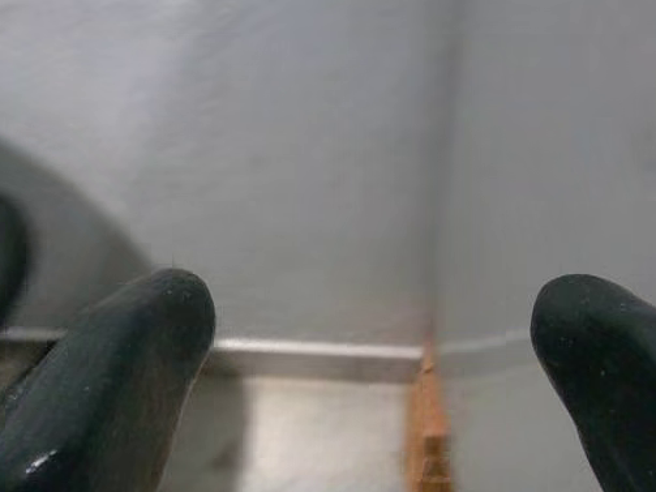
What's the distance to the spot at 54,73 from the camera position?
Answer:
about 596 millimetres
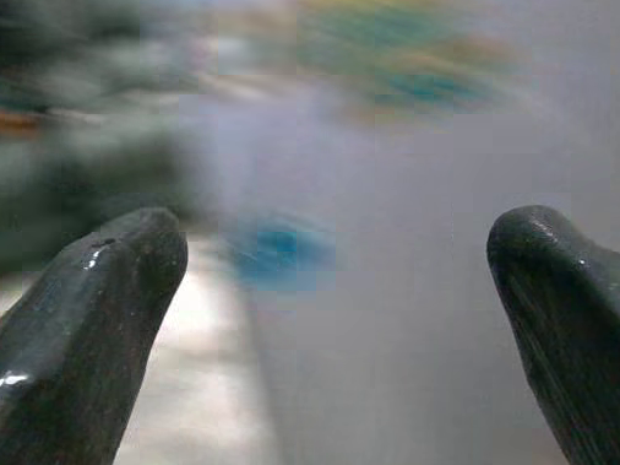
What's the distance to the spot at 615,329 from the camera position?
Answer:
about 66 millimetres
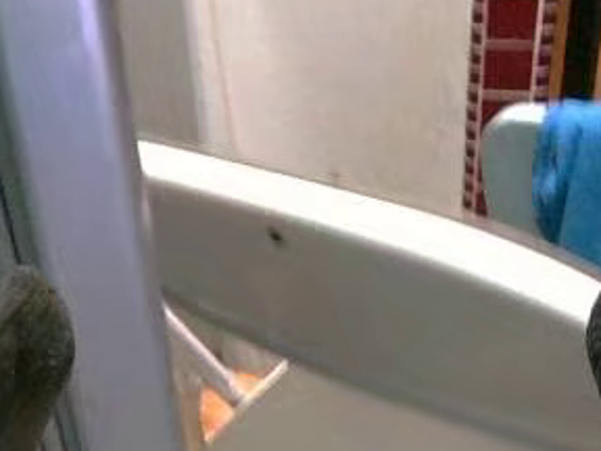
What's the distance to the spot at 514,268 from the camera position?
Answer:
about 312 millimetres
